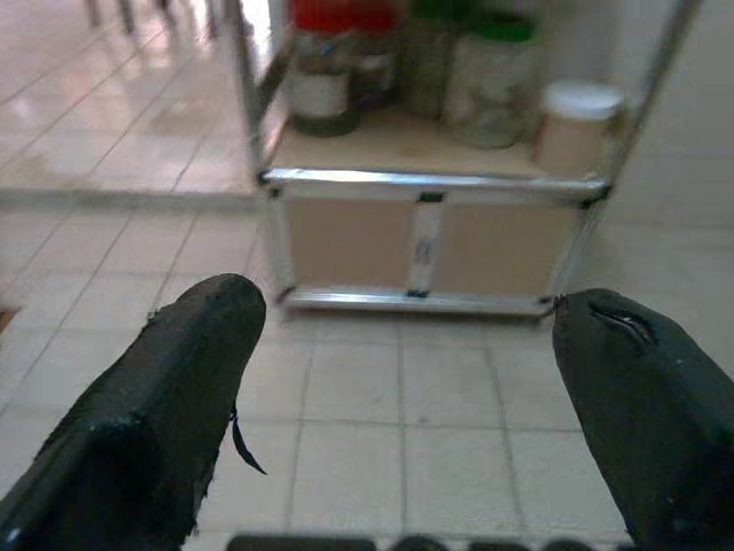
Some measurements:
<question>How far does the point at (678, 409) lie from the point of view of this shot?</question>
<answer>6.2 centimeters</answer>
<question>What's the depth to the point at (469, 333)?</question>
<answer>101.3 centimeters</answer>
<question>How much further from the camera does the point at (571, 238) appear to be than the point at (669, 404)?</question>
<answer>79.8 centimeters</answer>
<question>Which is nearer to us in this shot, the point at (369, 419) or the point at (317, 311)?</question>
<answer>the point at (369, 419)</answer>
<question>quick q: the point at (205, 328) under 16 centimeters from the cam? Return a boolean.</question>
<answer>true</answer>
